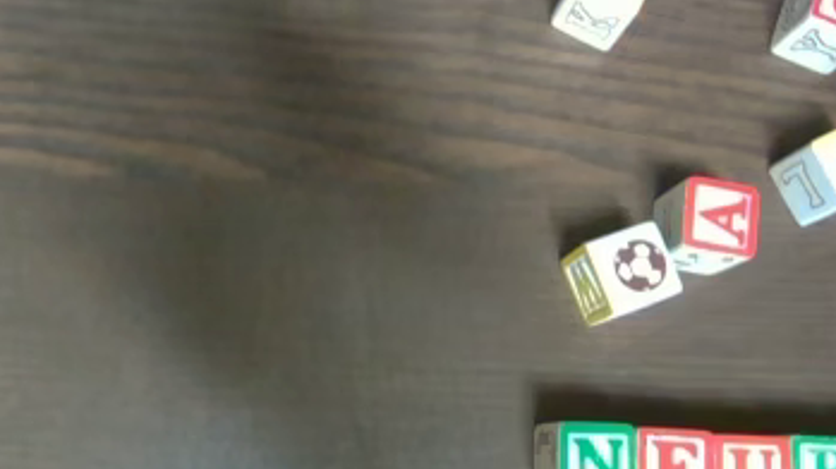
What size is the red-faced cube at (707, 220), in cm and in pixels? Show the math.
True size: about 3.8 cm
Edge pixels: (707, 178), (707, 273)
Apparent size = 273 - 178 = 95 px
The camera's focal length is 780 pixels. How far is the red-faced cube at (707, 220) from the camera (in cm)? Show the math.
Depth = focal length * true size / apparent size = 780 * 3.8 / 95 = 31.2 cm
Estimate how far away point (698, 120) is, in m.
0.345
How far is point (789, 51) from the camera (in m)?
0.347
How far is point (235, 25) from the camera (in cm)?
33.6
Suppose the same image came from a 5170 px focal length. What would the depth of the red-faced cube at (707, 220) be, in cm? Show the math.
Depth = focal length * true size / apparent size = 5170 * 3.8 / 95 = 206.8 cm
